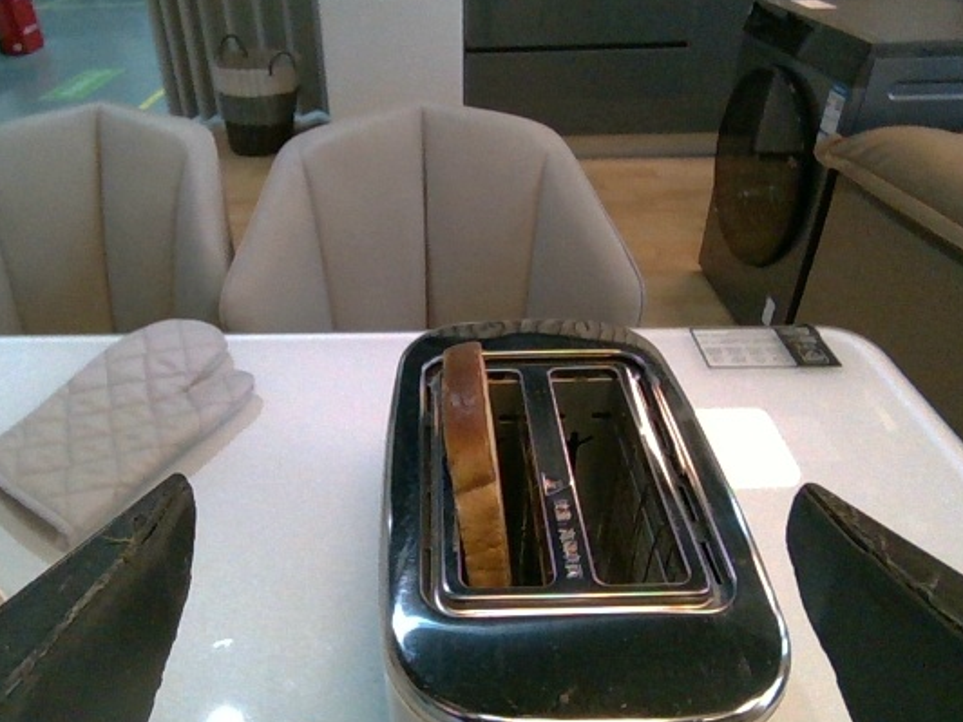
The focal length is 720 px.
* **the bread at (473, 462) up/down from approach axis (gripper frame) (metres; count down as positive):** 0.122
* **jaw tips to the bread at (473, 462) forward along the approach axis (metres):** 0.157
